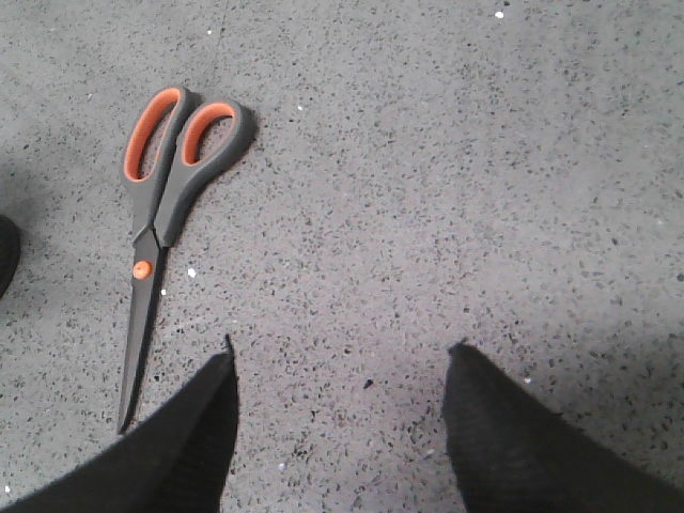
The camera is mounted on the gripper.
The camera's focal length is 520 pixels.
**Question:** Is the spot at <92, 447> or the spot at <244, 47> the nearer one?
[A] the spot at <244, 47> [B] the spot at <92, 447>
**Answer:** B

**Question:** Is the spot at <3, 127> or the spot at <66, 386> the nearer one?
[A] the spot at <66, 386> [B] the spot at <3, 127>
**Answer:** A

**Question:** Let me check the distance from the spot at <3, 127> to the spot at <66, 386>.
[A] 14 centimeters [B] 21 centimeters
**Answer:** B

